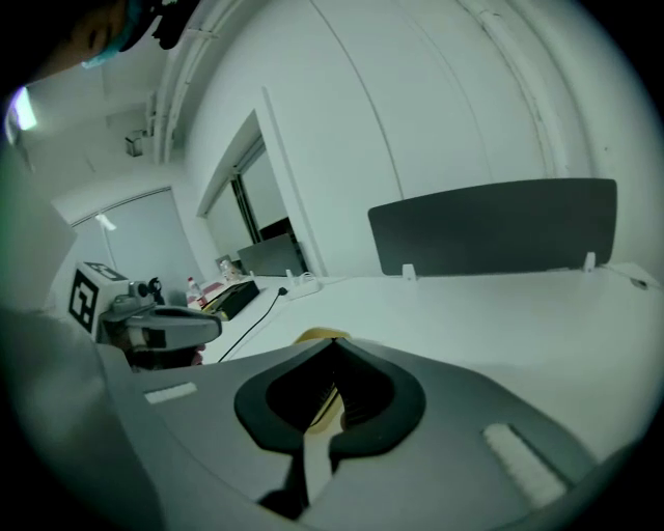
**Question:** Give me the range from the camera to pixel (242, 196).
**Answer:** About 1.282 metres

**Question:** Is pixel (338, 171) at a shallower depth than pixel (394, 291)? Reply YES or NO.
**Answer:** NO

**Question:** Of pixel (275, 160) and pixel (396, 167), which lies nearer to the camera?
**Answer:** Pixel (396, 167)

